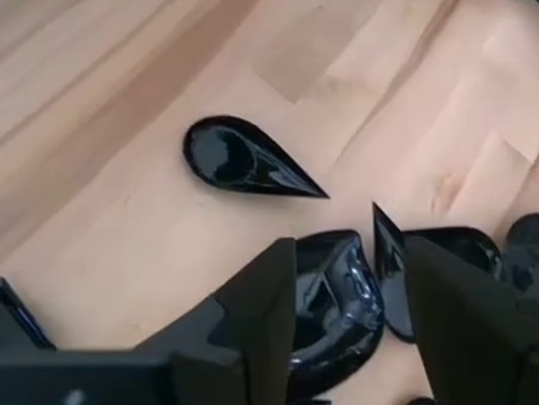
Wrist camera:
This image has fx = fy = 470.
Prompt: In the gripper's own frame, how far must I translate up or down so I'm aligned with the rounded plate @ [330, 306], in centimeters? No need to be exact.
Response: Down 11 cm

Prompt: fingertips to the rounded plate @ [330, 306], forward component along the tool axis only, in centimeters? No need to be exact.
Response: Around 14 cm

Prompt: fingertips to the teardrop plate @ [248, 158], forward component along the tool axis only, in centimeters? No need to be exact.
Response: Around 19 cm

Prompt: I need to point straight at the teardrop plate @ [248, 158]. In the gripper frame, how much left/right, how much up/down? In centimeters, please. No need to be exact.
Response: Left 5 cm and down 3 cm

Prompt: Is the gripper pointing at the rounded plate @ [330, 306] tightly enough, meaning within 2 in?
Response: No

